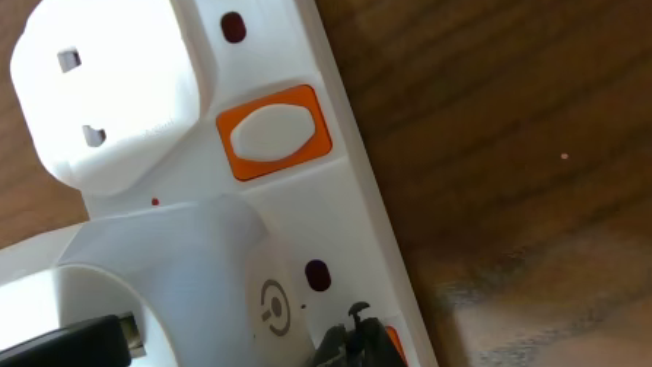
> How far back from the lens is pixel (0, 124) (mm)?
Around 157 millimetres.
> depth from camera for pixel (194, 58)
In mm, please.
Around 98 millimetres.
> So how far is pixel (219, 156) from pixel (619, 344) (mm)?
Around 98 millimetres.
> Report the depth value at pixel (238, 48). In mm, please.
Around 100 millimetres.
